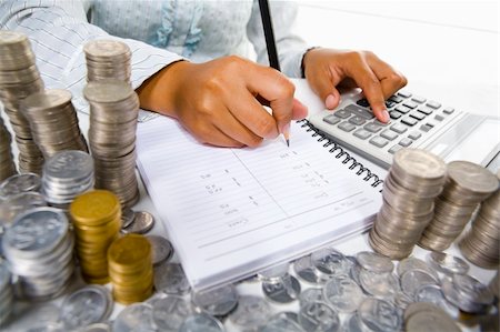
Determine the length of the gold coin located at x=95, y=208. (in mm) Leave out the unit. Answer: 25
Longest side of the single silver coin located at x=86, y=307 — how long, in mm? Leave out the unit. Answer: 28
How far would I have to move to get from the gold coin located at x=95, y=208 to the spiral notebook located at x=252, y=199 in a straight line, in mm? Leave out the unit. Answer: 101
